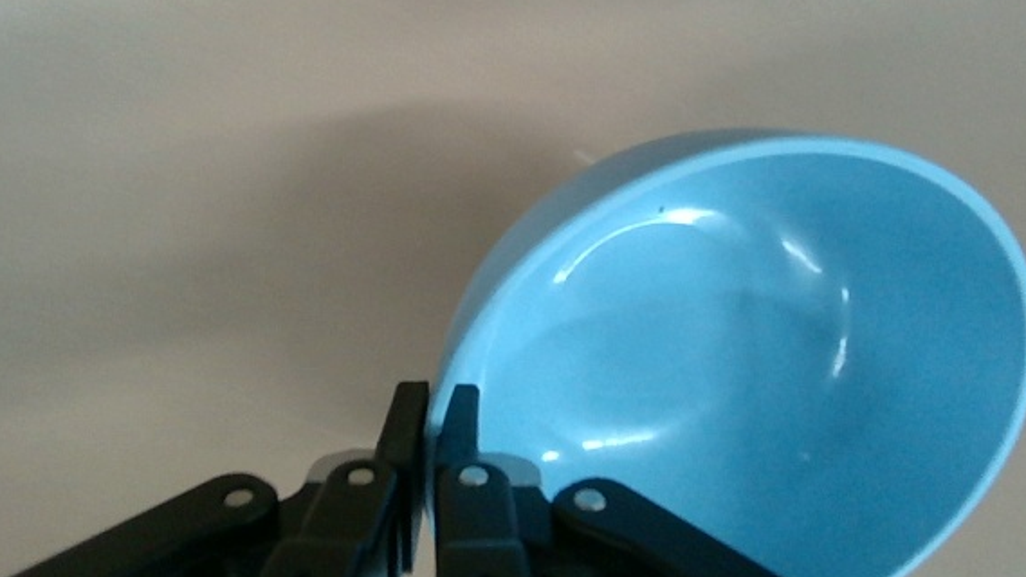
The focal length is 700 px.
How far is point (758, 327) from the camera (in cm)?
19.4
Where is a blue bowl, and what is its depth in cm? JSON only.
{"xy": [770, 332], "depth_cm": 19.4}
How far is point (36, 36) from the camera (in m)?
0.219
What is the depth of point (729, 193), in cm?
18.0
